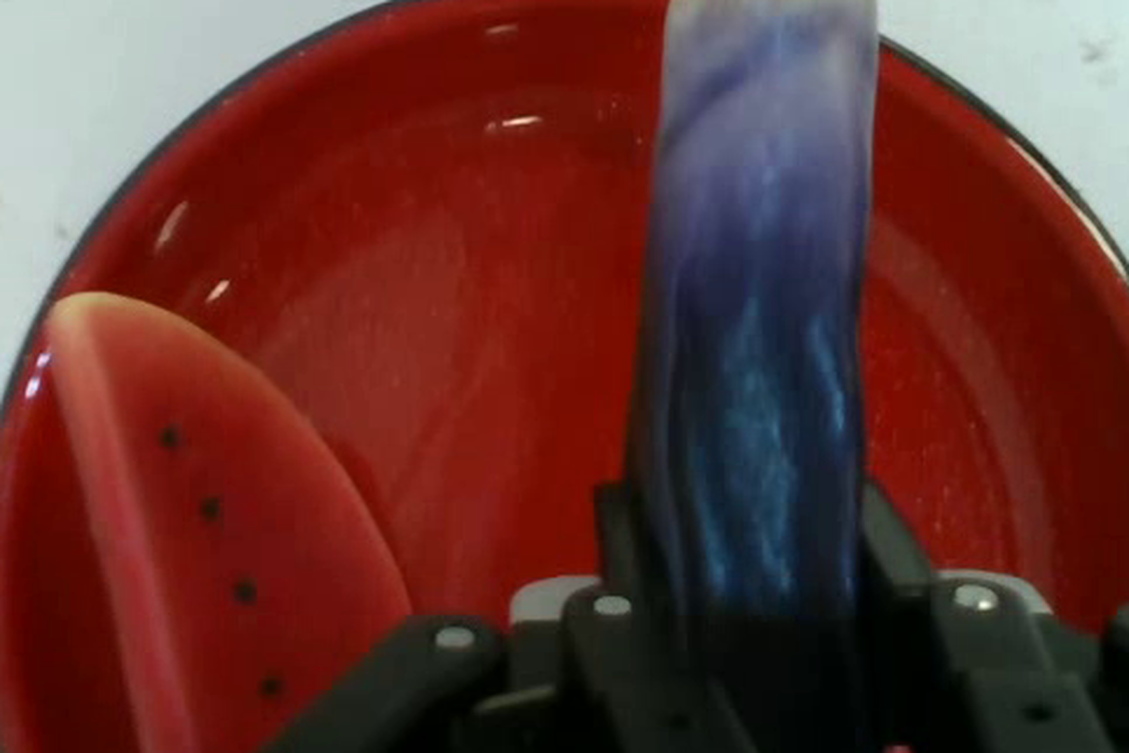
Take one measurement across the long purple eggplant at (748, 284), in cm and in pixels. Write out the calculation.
Real size ≈ 2.4 cm
Endpoints: (645, 285), (862, 283)
Apparent size = sqrt((862 - 645)^2 + (285 - 283)^2) = 217 px
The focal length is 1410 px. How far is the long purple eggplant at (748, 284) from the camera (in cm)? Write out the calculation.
Depth = focal length * real size / apparent size = 1410 * 2.4 / 217 = 15.6 cm
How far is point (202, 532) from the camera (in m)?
0.261
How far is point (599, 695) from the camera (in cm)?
11.8
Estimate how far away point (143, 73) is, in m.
0.364
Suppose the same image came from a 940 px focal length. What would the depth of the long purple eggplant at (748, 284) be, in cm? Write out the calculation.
Depth = focal length * real size / apparent size = 940 * 2.4 / 217 = 10.4 cm
